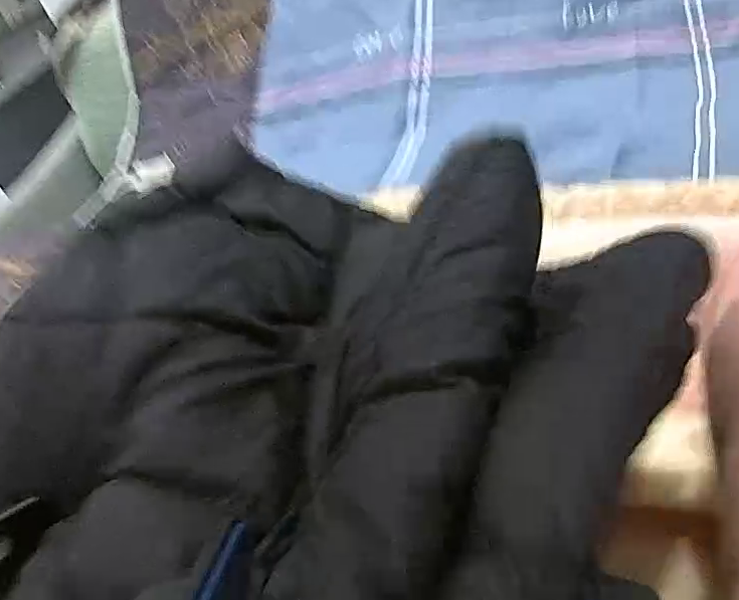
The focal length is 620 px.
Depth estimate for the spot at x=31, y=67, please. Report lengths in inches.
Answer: 120.4 in
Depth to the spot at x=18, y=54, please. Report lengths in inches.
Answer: 121.3 in
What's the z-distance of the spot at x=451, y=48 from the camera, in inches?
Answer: 26.4 in
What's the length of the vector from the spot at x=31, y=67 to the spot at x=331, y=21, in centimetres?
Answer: 316.9 cm
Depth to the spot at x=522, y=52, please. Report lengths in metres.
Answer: 0.631 m
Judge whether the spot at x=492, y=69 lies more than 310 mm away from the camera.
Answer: yes
